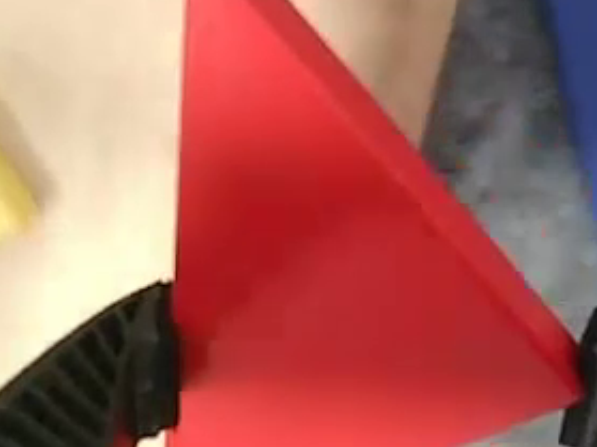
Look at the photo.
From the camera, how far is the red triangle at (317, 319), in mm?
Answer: The red triangle at (317, 319) sits about 109 millimetres away.
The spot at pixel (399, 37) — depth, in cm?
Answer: Close to 14.9 centimetres.
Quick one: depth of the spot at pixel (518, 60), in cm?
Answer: Estimated at 15.6 centimetres.
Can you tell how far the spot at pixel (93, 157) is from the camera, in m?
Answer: It's roughly 0.164 metres from the lens.
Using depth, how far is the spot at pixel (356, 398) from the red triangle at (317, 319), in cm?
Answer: 1.2 centimetres or so.
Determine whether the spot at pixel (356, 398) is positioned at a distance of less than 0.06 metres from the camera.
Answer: No
